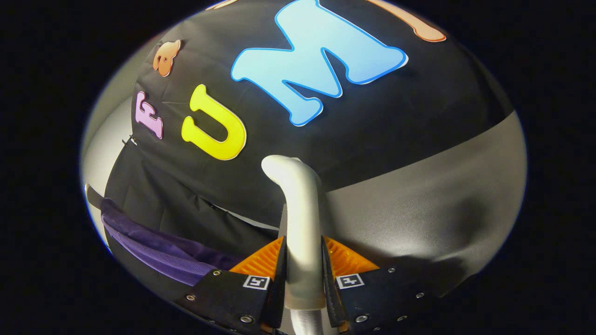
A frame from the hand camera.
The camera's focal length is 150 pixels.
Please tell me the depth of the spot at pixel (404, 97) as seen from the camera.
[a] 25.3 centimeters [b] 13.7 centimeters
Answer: a
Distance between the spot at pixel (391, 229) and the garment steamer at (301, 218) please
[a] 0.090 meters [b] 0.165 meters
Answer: a
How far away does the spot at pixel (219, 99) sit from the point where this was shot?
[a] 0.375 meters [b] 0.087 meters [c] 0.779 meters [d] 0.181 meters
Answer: a
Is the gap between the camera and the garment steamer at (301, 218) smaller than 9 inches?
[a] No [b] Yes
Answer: b
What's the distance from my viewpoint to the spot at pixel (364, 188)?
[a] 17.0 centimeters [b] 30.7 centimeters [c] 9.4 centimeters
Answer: a
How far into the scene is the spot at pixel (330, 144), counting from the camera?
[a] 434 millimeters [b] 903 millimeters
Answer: a
